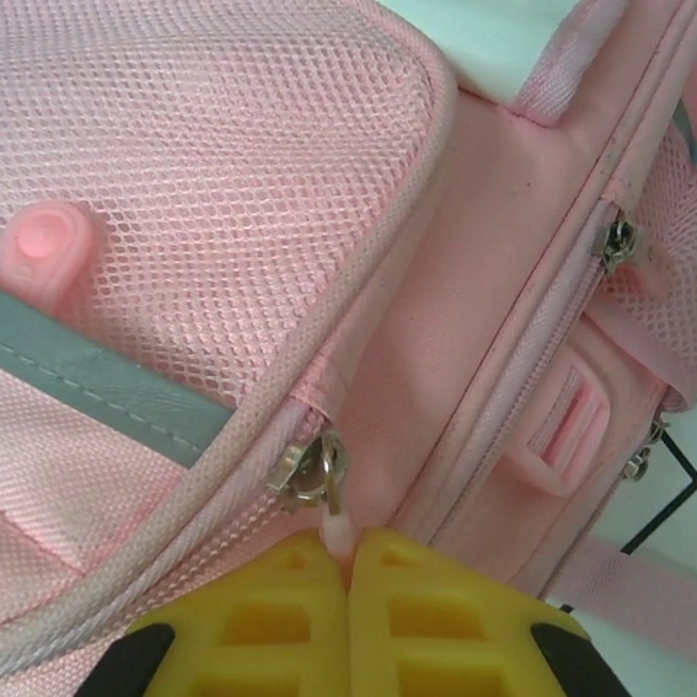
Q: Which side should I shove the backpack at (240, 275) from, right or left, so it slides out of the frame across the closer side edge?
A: Right
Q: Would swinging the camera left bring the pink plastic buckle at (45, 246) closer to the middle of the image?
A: Yes
